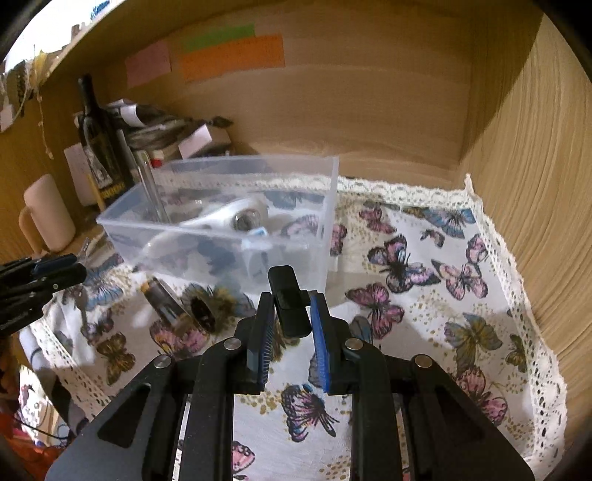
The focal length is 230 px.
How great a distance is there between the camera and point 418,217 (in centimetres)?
28.1

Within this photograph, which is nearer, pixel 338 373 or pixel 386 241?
pixel 338 373

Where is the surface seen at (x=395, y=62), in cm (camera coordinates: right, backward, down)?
(16.4, -24.3, -28.6)

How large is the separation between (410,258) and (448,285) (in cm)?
5.4

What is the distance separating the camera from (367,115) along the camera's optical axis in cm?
31.9

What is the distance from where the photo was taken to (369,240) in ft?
0.827

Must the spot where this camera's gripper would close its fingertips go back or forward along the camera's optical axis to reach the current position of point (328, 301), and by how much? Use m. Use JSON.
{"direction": "forward", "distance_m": 0.067}

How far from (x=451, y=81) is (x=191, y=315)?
1.580ft

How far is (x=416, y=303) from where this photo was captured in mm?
184

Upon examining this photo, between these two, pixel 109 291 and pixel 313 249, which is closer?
pixel 313 249

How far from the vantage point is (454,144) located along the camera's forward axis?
0.966 feet

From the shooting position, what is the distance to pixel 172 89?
0.345 m

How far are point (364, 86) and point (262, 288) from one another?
0.337m

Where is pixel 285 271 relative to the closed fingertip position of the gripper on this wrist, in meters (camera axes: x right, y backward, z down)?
(-0.004, -0.001, -0.022)

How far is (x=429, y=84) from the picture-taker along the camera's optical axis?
247 millimetres

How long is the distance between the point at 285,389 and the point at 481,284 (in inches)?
9.06

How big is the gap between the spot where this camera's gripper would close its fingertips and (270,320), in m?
0.033

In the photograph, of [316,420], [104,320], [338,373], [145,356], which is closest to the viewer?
[338,373]

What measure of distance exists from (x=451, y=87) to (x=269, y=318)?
0.419m

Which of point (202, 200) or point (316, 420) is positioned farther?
point (202, 200)

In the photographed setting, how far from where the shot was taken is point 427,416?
0.043m

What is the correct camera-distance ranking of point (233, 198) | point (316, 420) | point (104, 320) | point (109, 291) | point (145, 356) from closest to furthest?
point (316, 420) → point (145, 356) → point (104, 320) → point (109, 291) → point (233, 198)

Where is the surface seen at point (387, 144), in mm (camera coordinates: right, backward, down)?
(168, -341, -175)

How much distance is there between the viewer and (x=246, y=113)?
0.365 meters

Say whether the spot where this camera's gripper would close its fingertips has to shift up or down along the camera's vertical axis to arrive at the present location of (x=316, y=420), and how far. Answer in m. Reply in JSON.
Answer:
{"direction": "down", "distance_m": 0.079}

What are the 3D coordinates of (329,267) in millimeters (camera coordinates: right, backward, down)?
(40, -228, 22)

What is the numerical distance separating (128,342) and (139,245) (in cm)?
10.0
